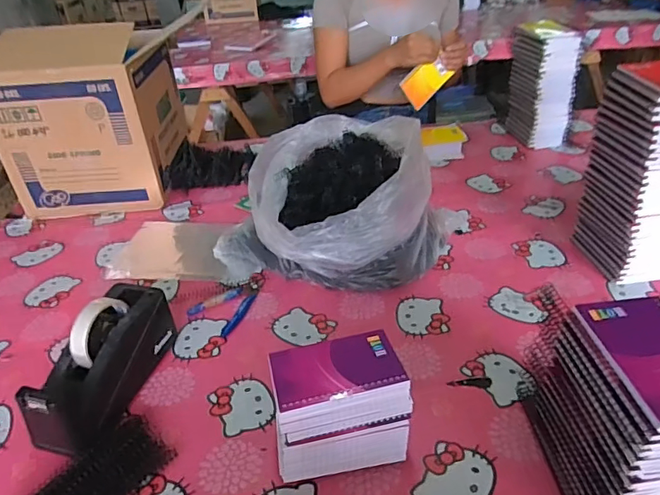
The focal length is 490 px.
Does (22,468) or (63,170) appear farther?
(63,170)

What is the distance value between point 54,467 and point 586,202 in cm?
83.1

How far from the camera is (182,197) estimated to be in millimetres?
1065

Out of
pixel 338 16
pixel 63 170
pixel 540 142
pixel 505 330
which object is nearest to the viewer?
pixel 505 330

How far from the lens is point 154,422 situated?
22.79 inches

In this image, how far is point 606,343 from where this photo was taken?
1.368ft

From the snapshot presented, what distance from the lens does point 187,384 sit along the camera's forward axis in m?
0.64

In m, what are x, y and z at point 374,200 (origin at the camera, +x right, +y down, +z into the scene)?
(0.062, -0.065, 0.682)

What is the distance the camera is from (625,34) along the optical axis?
7.415 ft

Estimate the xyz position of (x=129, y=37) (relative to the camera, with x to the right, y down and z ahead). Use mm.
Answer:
(-379, -397, 924)

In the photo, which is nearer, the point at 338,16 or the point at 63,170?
the point at 63,170

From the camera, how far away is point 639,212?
67.7 centimetres

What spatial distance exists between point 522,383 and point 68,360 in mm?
541

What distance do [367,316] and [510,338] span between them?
198 mm

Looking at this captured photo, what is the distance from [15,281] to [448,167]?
905 millimetres

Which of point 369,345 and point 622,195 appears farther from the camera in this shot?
point 622,195

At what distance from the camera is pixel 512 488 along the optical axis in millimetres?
495

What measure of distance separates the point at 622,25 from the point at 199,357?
249.0 centimetres

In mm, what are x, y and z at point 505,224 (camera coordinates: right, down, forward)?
(327, -43, 907)

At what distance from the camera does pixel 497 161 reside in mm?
1140

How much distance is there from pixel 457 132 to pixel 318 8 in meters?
0.50

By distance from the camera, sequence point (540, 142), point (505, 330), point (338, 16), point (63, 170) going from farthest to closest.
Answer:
point (338, 16) → point (540, 142) → point (63, 170) → point (505, 330)

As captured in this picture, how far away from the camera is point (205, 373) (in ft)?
2.14
